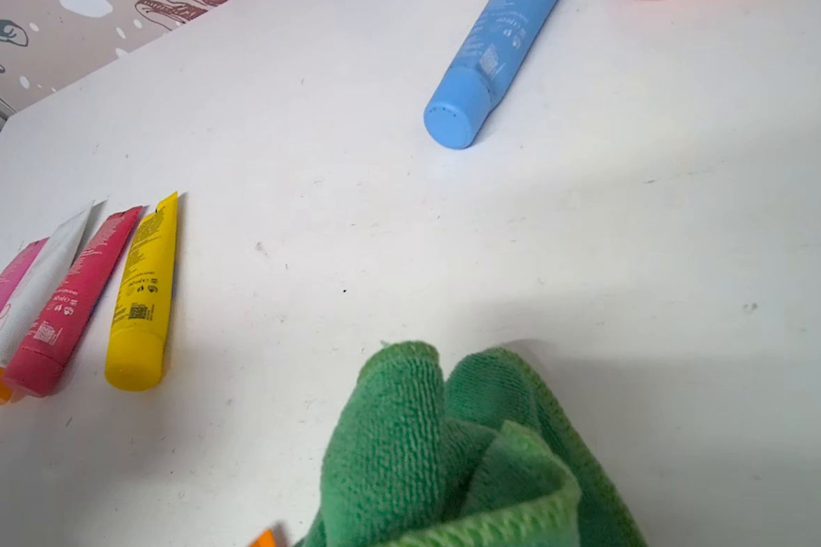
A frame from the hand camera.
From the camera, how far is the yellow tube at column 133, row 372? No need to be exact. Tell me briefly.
Close to 25 centimetres.
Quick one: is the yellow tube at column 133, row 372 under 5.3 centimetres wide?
Yes.
